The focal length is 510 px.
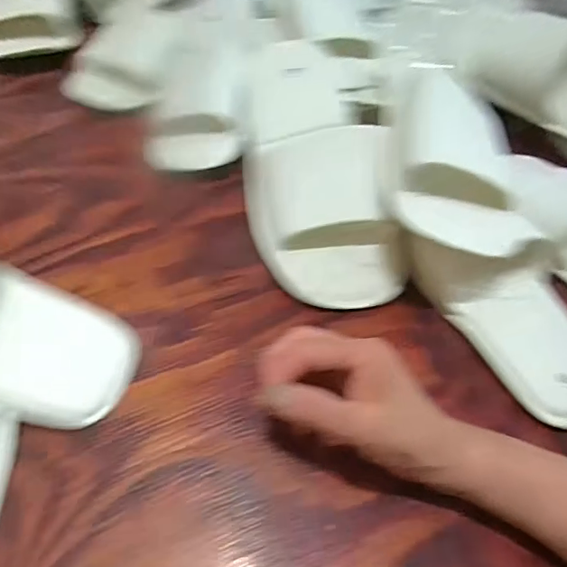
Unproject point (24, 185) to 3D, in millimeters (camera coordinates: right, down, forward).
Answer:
(-236, -90, 469)

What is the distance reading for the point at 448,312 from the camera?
39.9cm

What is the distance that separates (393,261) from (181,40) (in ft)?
1.119

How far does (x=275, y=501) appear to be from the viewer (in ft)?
1.070

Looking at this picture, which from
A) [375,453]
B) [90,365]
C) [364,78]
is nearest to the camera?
[375,453]

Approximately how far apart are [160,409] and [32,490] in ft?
0.297

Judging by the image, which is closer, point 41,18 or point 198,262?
point 198,262

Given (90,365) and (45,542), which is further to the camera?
(90,365)

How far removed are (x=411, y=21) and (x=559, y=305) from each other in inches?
13.95

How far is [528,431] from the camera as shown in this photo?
1.154ft

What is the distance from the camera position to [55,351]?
35.2 cm

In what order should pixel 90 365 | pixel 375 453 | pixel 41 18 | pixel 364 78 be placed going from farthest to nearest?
pixel 41 18, pixel 364 78, pixel 90 365, pixel 375 453

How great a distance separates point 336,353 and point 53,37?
54.4 centimetres

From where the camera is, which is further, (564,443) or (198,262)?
(198,262)

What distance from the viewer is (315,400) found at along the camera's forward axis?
29.2 cm

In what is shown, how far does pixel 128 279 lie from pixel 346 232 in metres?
0.180

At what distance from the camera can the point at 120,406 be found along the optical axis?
358 millimetres

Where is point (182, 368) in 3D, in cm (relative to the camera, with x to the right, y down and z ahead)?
(-7.4, 6.3, 37.8)

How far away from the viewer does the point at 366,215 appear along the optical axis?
414mm

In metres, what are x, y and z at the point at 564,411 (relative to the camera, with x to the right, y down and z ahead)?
(0.191, 0.087, 0.348)

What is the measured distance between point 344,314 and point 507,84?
0.304m

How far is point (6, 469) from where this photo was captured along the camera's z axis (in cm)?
32.8

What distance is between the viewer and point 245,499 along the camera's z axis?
0.328m
